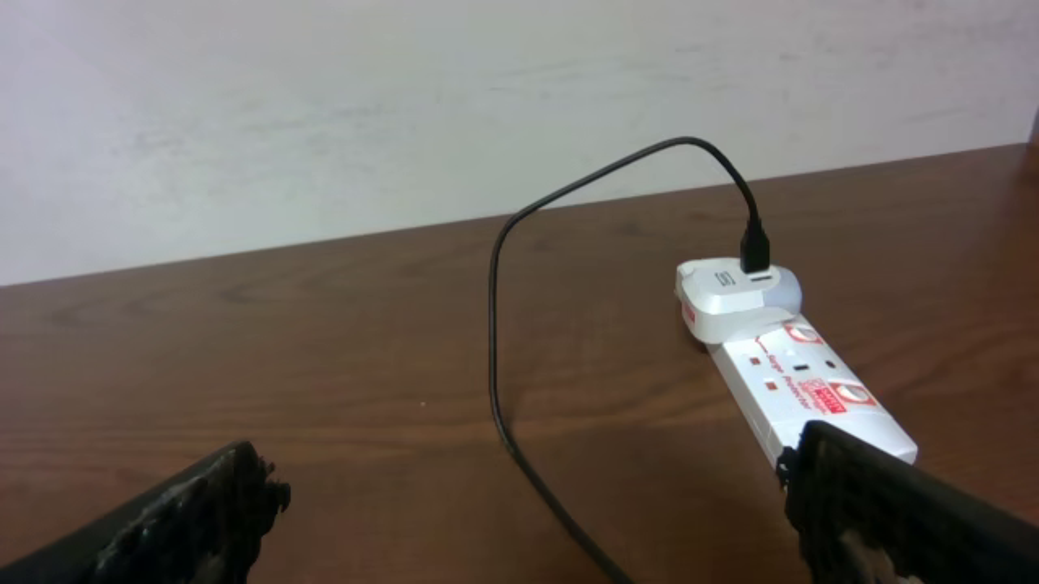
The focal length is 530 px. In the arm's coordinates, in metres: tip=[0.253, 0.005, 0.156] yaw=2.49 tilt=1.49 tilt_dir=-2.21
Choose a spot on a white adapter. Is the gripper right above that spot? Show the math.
White adapter: at (791, 382)
Spot straight below the gripper: below the image
Error right in the image ~ 0.135 m
Error up in the image ~ 0.164 m
Image right, in the arm's axes = (cos(yaw), sin(yaw)) = (cos(2.49), sin(2.49)) = (-0.795, 0.606)
Image up, in the arm's axes = (-sin(yaw), cos(yaw)) = (-0.606, -0.795)
Move = error right * image right + error up * image up = 0.135 * (-0.795, 0.606) + 0.164 * (-0.606, -0.795) = (-0.207, -0.049) m
Goal = tip + move = (0.253, 0.005) + (-0.207, -0.049) = (0.046, -0.044) m
Length of the move = sqrt((-0.207)**2 + (-0.049)**2) = 0.213 m
Lined up (within 0.02 m)? 0.213 >= 0.02, so no
